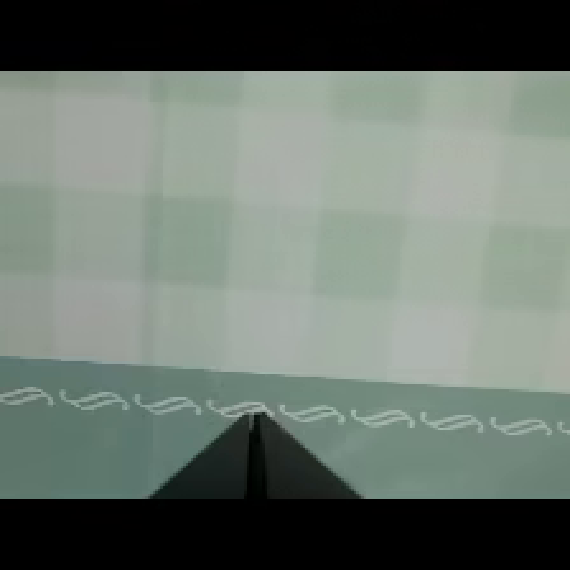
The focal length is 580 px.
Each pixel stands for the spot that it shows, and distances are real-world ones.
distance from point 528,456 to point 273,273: 16.4 cm.
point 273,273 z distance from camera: 28.0 cm.
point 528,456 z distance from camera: 30.3 cm.
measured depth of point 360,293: 28.3 cm.
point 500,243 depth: 28.2 cm.
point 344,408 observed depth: 29.5 cm.
